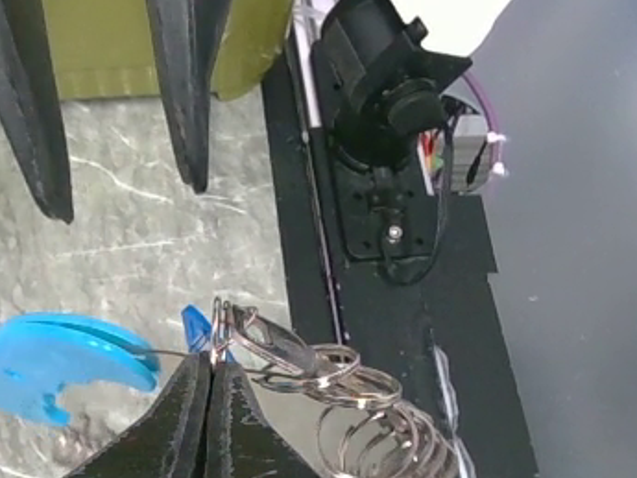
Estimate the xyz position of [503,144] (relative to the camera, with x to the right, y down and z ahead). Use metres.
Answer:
(0.147, -0.075, 0.605)

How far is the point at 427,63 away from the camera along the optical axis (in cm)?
44.9

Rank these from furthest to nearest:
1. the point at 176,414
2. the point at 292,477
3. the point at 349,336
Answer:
the point at 349,336 → the point at 176,414 → the point at 292,477

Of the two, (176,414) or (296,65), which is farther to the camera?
(296,65)

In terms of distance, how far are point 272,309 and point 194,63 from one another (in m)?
0.39

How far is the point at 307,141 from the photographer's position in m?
0.58

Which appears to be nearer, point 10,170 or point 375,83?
point 375,83

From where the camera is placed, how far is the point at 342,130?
1.779ft

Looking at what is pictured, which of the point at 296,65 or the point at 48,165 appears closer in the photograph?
the point at 48,165

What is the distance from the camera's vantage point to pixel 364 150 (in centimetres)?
54.1

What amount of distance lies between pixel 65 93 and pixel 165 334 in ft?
0.65

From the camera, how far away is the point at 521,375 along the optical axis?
51.9 centimetres

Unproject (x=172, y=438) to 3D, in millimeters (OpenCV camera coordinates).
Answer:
(-20, 28, 98)

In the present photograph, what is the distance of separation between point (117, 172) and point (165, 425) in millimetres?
462

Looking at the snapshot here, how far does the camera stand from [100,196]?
52.7 centimetres

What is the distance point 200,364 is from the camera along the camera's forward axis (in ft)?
0.45

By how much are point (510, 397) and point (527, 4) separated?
36.7 centimetres

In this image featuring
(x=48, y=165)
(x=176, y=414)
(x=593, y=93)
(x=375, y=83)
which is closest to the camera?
(x=176, y=414)

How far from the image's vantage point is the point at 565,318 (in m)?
0.55

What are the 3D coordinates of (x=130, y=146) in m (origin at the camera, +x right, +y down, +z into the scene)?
(-0.145, -0.071, 0.551)

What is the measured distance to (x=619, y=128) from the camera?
2.086 feet

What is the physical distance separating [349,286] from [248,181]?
0.370 ft

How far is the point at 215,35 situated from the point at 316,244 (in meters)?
0.39
